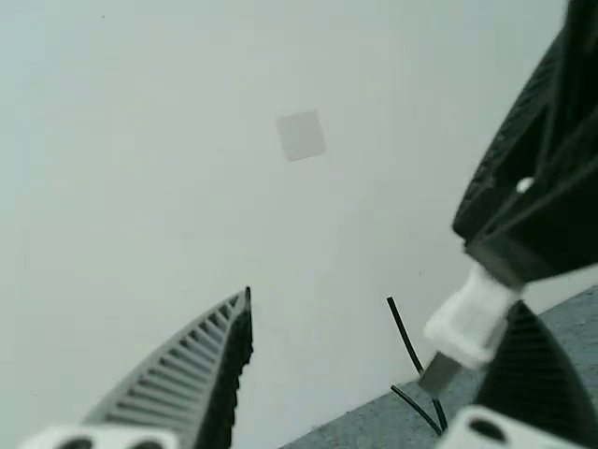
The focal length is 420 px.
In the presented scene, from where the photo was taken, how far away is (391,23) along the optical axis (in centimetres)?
57.9

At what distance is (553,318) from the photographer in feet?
1.977

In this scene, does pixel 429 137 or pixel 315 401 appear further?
pixel 429 137

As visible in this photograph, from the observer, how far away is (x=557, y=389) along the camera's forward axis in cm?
8.3

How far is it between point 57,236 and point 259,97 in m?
0.286

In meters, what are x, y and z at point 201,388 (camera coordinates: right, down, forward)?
(-0.019, 0.033, 0.085)

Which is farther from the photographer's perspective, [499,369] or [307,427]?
[307,427]

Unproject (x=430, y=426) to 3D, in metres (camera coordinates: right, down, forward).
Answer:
(0.149, 0.223, 0.472)

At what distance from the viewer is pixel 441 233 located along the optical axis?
58.4cm

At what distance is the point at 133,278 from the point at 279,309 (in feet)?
0.584

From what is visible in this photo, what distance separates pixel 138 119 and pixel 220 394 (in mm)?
473

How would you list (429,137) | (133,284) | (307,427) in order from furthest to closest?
(429,137), (307,427), (133,284)

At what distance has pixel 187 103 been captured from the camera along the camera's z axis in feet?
1.680

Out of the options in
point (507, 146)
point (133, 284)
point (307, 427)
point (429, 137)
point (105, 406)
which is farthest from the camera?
point (429, 137)

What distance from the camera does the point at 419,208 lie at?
577 mm

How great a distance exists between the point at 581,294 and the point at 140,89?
2.238ft

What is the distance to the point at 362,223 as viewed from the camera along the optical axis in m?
0.557

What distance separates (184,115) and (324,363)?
354 mm

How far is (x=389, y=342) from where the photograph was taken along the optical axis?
0.560 metres

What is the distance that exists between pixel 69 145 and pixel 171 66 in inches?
5.88

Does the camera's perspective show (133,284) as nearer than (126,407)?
No

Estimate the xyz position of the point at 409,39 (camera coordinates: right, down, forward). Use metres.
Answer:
(0.156, -0.256, 0.585)

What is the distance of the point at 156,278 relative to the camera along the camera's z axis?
0.495 meters
